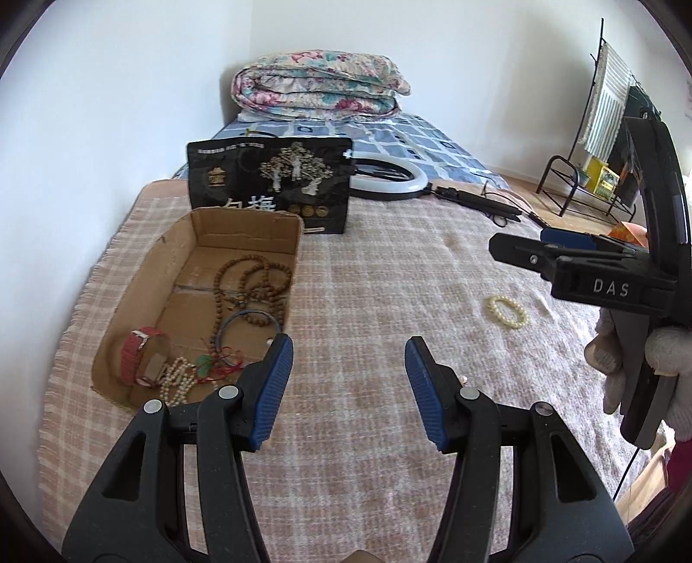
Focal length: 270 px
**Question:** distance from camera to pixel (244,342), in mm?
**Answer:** 254 mm

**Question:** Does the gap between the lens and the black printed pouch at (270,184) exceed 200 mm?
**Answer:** yes

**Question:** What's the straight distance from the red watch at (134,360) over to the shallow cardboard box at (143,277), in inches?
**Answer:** 4.2 in

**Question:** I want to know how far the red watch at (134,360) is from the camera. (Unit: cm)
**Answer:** 16.3 cm

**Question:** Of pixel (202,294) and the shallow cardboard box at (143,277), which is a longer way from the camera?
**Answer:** pixel (202,294)

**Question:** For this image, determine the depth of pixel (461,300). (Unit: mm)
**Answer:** 335 mm

